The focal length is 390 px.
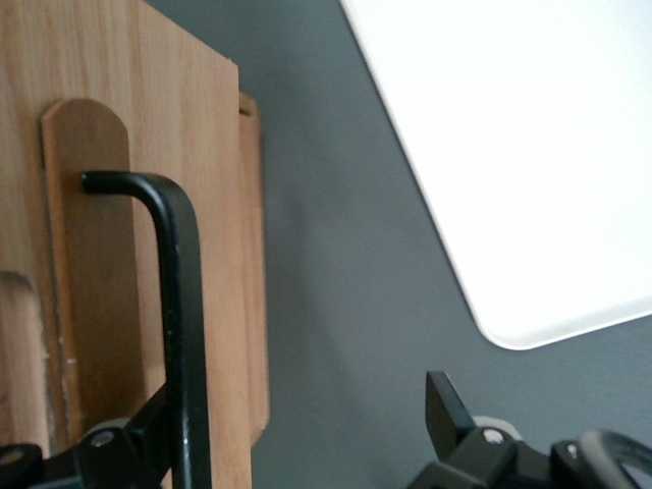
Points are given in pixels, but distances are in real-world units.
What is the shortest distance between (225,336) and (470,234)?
24.7cm

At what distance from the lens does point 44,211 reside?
114 millimetres

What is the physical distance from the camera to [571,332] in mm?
347

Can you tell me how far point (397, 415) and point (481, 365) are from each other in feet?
0.327

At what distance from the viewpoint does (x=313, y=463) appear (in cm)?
43.2

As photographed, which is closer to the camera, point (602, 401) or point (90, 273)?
point (90, 273)

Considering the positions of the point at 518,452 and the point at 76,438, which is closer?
the point at 518,452

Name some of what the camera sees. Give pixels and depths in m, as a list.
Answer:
- black bar handle (181, 305): 0.112 m

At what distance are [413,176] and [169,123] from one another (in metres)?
0.247

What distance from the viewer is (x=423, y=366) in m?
0.386

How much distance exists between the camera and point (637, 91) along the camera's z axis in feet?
1.024

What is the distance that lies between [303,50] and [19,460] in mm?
371

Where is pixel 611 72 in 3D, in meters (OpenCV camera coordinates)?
(0.228, -0.140, 0.315)

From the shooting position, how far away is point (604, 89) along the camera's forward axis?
0.317 meters

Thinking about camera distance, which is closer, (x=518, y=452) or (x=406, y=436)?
(x=518, y=452)

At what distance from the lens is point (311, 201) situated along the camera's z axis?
0.392 metres

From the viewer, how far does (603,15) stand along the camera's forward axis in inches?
12.26

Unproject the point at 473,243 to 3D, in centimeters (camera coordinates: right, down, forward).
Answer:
(13.0, -0.1, 35.8)
